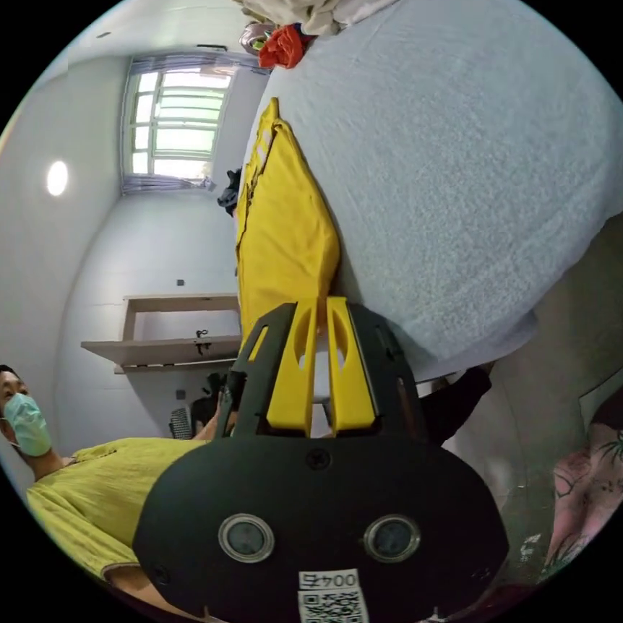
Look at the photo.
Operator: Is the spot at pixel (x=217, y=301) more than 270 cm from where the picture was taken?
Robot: yes
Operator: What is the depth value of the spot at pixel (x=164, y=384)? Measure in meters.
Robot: 2.429
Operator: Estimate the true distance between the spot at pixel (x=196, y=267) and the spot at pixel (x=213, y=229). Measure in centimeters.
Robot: 115.1
